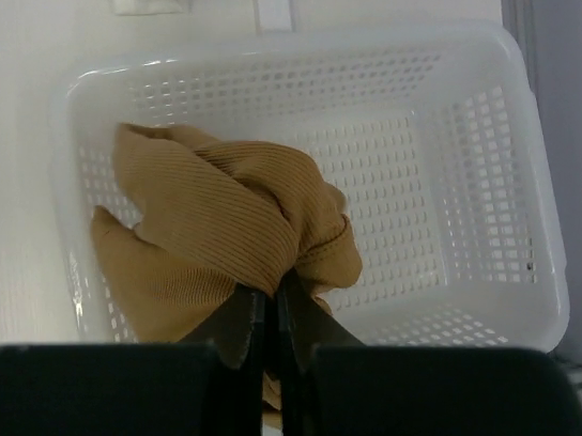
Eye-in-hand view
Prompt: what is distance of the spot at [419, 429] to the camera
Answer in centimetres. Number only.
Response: 3.1

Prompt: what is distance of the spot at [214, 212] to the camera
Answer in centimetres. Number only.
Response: 12.7

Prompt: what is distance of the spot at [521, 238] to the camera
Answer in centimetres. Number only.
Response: 34.6

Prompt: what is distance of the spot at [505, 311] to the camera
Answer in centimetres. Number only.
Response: 36.5

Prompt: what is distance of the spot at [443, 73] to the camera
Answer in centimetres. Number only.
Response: 35.6

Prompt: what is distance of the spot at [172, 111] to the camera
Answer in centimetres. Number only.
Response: 31.9

